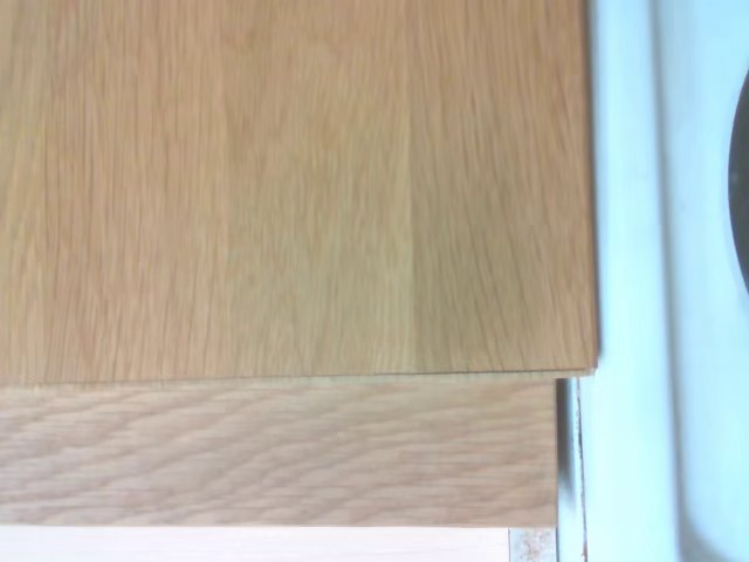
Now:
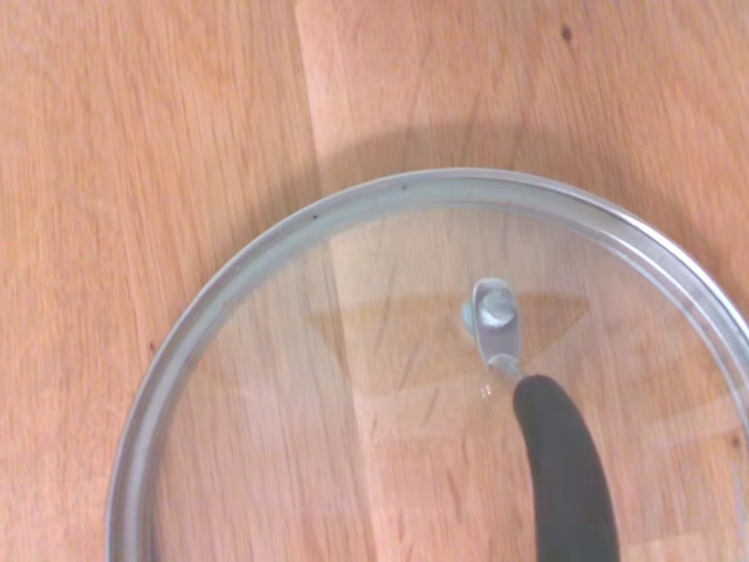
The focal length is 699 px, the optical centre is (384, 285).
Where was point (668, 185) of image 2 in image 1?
out of view
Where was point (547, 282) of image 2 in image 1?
out of view
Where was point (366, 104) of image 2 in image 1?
out of view
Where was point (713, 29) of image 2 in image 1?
out of view
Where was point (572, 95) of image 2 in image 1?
out of view
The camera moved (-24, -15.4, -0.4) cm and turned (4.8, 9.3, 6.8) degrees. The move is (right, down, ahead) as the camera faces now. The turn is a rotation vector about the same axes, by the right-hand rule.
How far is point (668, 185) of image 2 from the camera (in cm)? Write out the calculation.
Same point in image 1: out of view, so can't triangulate
Depth ≈ 20.5 cm
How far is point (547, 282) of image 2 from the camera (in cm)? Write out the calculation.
Same point in image 1: out of view, so can't triangulate
Depth ≈ 19.7 cm
